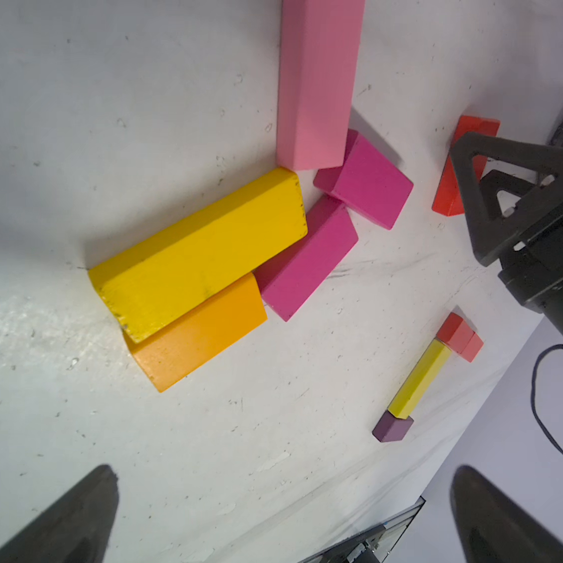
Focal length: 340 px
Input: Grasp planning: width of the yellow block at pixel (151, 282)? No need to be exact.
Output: Around 30 millimeters.
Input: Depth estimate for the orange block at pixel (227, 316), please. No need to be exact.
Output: Around 154 millimeters.
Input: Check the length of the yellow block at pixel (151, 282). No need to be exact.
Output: Around 88 millimeters.
